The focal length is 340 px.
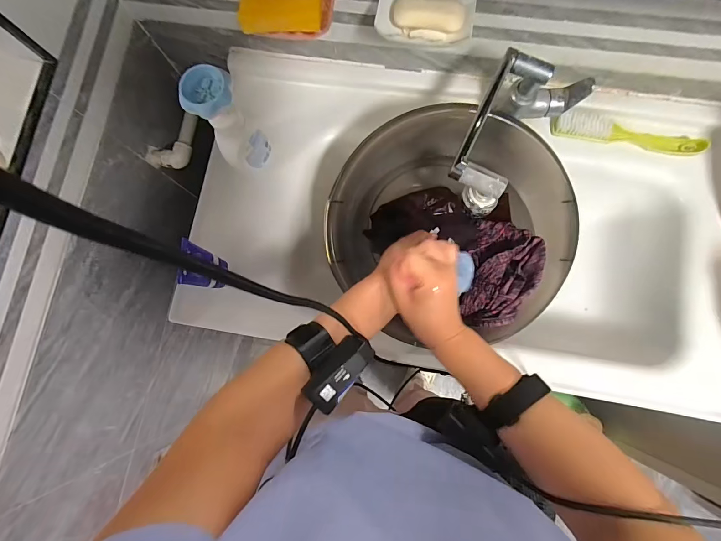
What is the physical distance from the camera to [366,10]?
1.687 feet

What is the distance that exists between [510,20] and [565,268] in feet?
1.231

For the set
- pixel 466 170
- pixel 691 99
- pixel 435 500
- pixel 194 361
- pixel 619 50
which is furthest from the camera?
pixel 194 361

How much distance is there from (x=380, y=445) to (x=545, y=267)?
1.307 feet

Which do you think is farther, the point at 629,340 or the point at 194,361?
the point at 194,361

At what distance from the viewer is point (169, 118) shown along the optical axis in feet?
2.402

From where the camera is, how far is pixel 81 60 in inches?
21.29

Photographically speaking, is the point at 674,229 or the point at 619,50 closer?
the point at 619,50

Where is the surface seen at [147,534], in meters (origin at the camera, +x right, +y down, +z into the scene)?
(-0.121, 0.150, 0.194)

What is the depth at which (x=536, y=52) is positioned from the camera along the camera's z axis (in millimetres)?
531

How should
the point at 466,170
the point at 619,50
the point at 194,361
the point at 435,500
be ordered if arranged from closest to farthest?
the point at 435,500, the point at 466,170, the point at 619,50, the point at 194,361

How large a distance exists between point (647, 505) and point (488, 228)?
41.9 cm

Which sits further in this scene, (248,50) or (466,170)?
(248,50)

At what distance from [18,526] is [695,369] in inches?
43.78

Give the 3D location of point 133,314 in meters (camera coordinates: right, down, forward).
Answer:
(-0.482, 0.094, 0.726)

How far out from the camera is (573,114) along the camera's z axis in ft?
1.875

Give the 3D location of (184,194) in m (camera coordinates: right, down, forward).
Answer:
(-0.420, -0.181, 0.815)

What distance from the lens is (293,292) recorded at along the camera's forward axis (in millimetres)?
604

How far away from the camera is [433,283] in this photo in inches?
13.83

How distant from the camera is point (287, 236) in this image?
0.603m

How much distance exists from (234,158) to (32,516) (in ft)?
2.274

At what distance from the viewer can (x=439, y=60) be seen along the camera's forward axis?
57.1 centimetres

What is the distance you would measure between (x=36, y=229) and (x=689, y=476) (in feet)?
4.272
